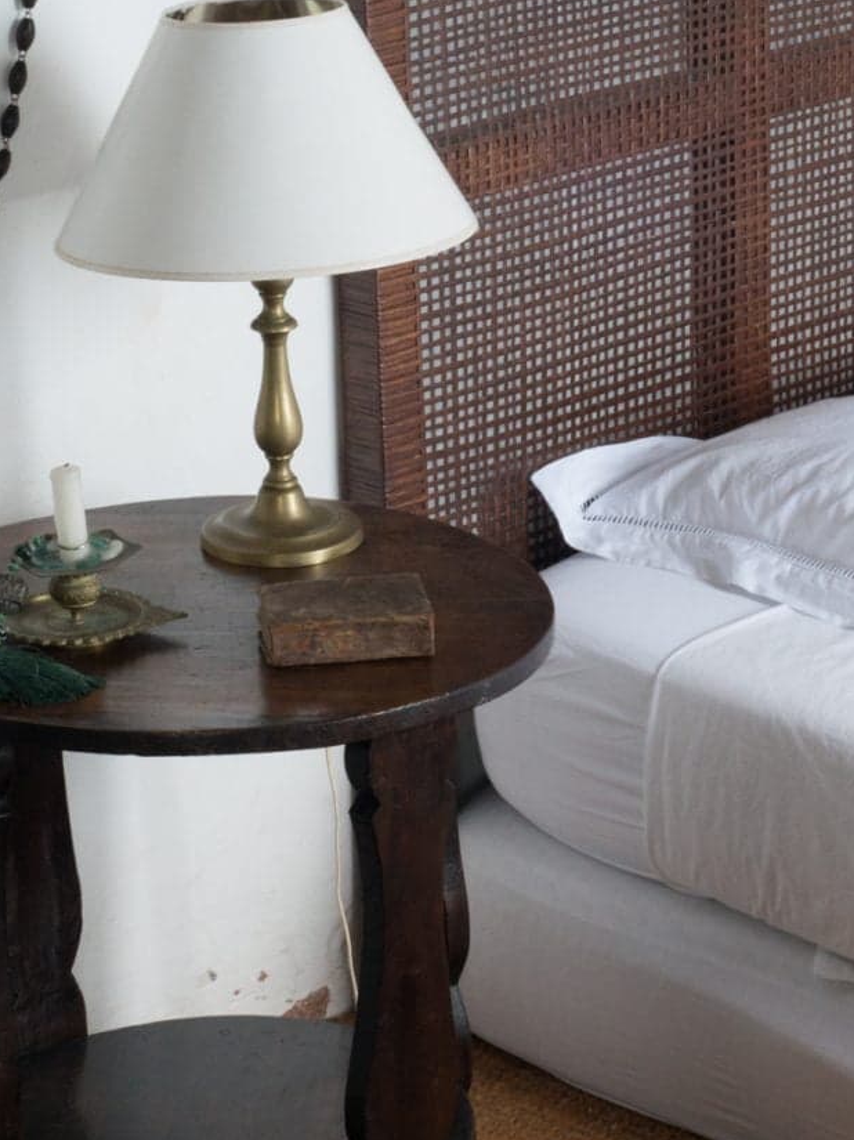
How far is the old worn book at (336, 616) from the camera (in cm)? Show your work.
Edge pixels: (257, 626), (434, 615)
Actual size ≈ 13.1 cm
Size in the image = √((434 - 257)² + (626 - 615)²) = 177 px
Focal length ≈ 2880 px
Distance from the camera = focal length · actual size / size in the image = 2880 · 13.1 / 177 = 213.2 cm
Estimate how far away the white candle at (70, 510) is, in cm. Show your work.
Edge pixels: (64, 463), (75, 557)
Actual size ≈ 7.3 cm
Size in the image = √((75 - 64)² + (557 - 463)²) = 95 px
Distance from the camera = focal length · actual size / size in the image = 2880 · 7.3 / 95 = 221.3 cm
